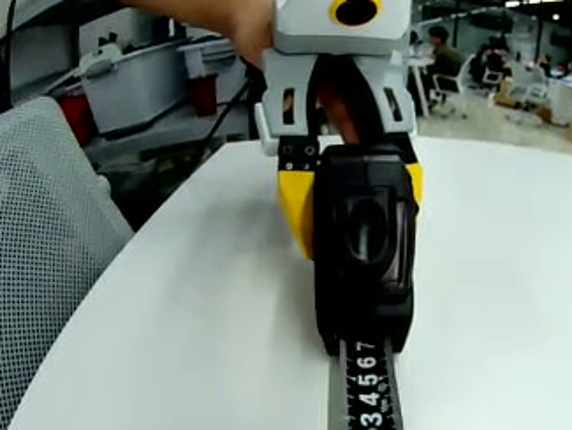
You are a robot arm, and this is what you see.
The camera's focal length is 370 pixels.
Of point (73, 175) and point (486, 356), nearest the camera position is point (486, 356).
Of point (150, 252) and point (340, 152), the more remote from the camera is point (150, 252).
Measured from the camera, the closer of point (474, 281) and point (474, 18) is point (474, 281).
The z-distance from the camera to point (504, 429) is 113 mm.
